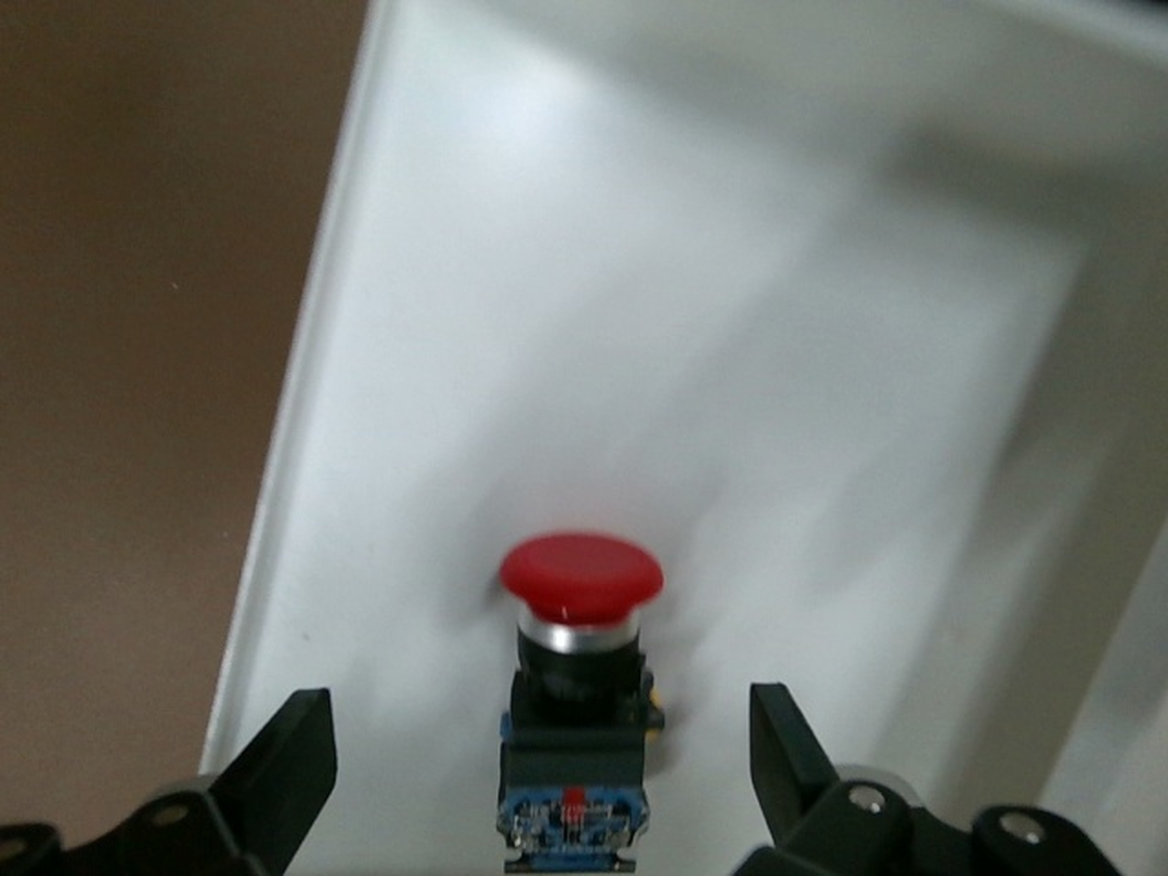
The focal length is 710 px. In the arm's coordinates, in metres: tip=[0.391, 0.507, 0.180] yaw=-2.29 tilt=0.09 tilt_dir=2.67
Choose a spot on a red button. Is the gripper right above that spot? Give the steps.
Red button: pixel (577, 579)
Spot straight below the gripper: (547, 595)
Error right in the image ≈ 0.009 m
Error up in the image ≈ 0.004 m
Image right, in the arm's axes = (cos(yaw), sin(yaw)) = (cos(-2.29), sin(-2.29)) = (-0.659, -0.752)
Image up, in the arm's axes = (-sin(yaw), cos(yaw)) = (0.752, -0.659)
Move = error right × image right + error up × image up = 0.009 × (-0.659, -0.752) + 0.004 × (0.752, -0.659) = (-0.003, -0.009) m
New position = tip + move = (0.391, 0.507) + (-0.003, -0.009) = (0.388, 0.498) m
Distance to move = √((-0.003)² + (-0.009)²) = 0.009 m
Lined up (within 0.02 m)? 0.009 < 0.02, so yes
